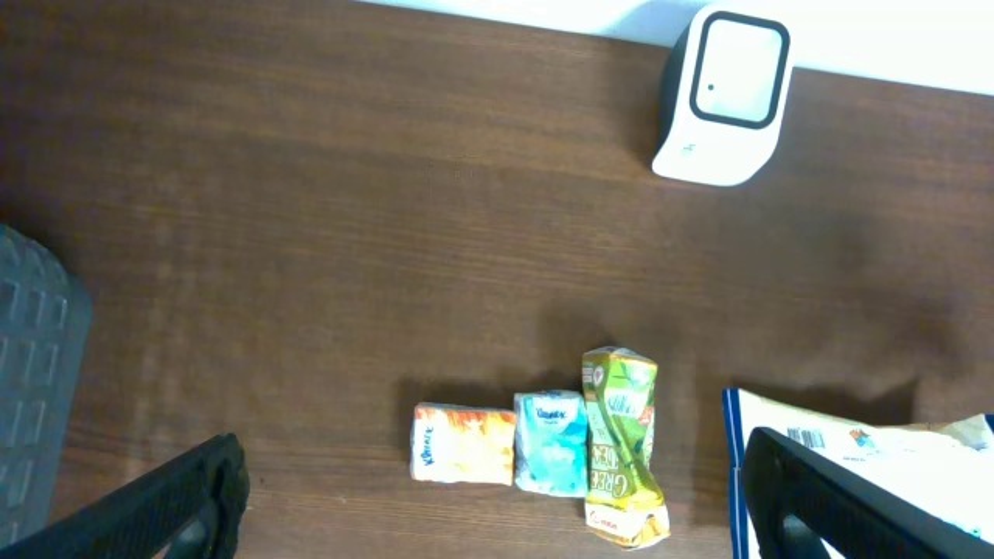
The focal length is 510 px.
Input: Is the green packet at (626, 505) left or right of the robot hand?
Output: right
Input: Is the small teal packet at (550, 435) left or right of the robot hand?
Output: right
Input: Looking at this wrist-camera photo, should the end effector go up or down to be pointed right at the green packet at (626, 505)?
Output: down
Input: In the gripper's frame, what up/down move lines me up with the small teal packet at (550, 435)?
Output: down by 19.1 cm
